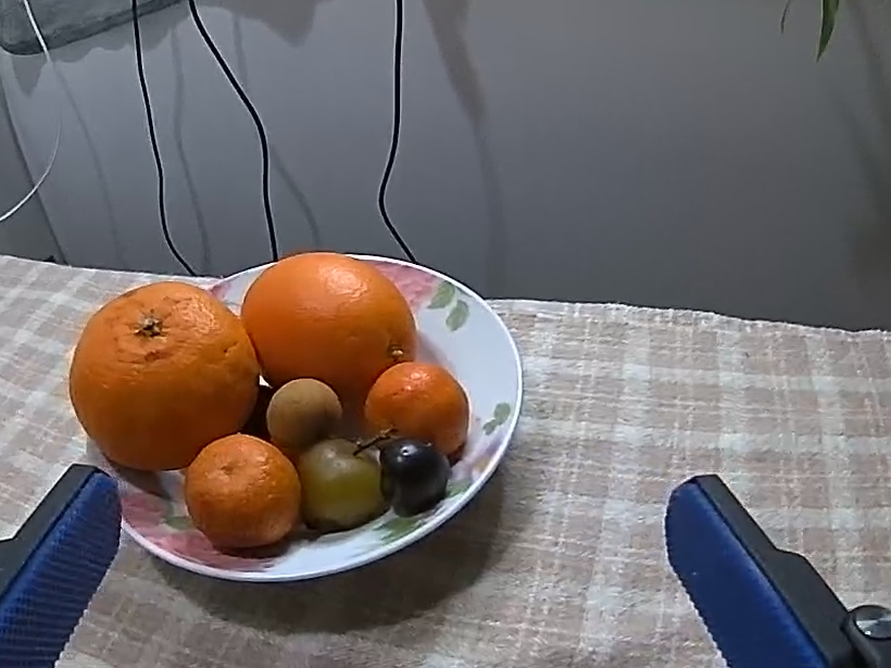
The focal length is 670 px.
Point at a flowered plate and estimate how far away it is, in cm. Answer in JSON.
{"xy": [464, 334], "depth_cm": 29.0}
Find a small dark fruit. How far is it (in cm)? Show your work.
Location: (415, 471)
Edges: (383, 477), (450, 477)
Span in the image = 450 - 383 = 67 px
True span ≈ 2.2 cm
Depth = focal length * true span / span in the image = 670 * 2.2 / 67 = 22.0 cm
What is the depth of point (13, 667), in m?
0.065
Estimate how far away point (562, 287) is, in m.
0.542
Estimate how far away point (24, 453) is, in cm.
29.0
